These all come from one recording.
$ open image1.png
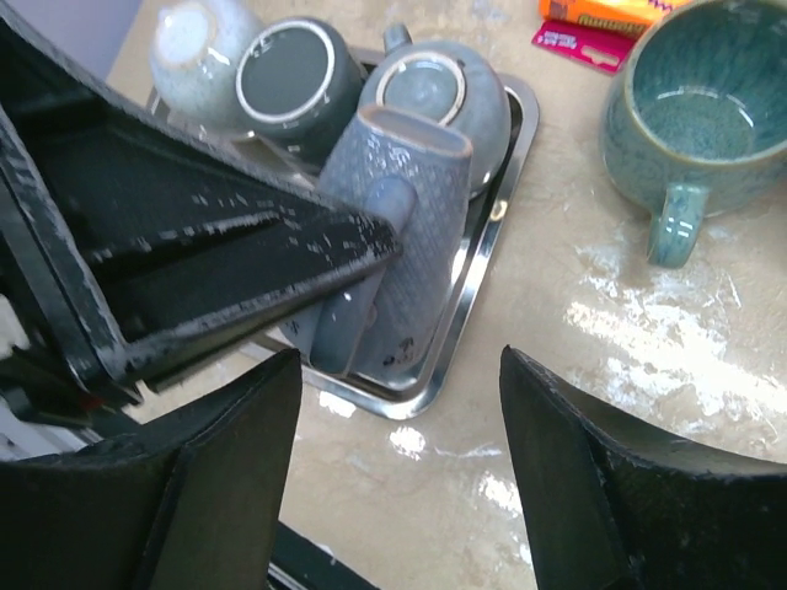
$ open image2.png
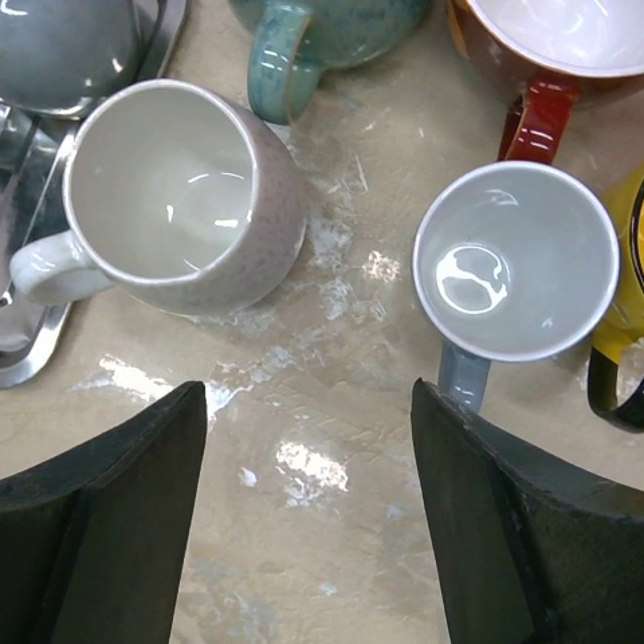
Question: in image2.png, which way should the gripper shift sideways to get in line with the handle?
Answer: left

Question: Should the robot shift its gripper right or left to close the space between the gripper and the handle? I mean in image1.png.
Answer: right

